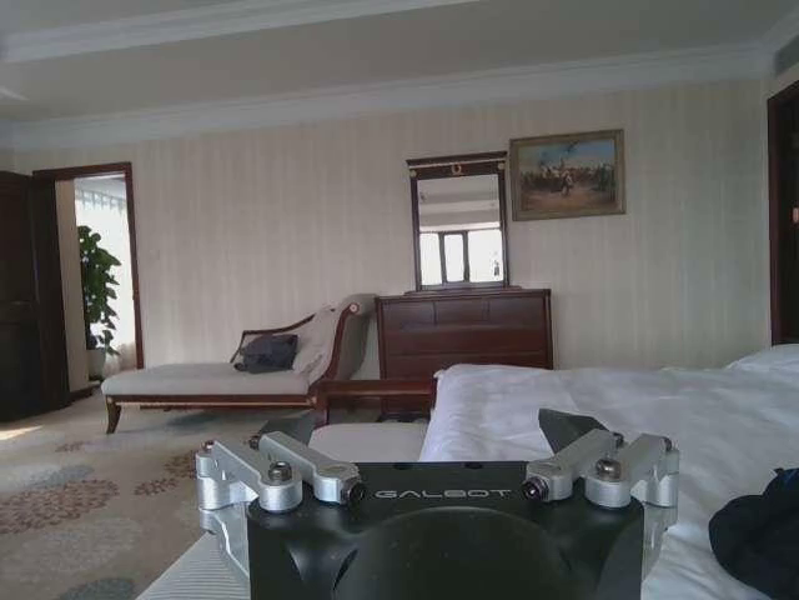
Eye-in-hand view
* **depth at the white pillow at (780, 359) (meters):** 1.6
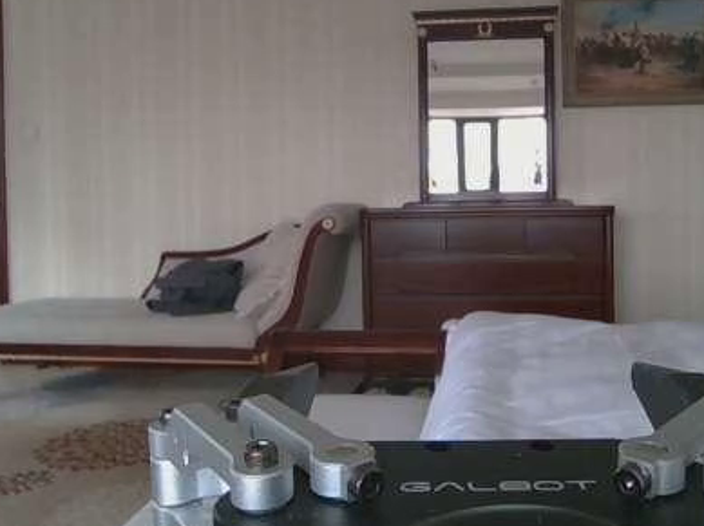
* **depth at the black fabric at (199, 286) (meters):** 3.3
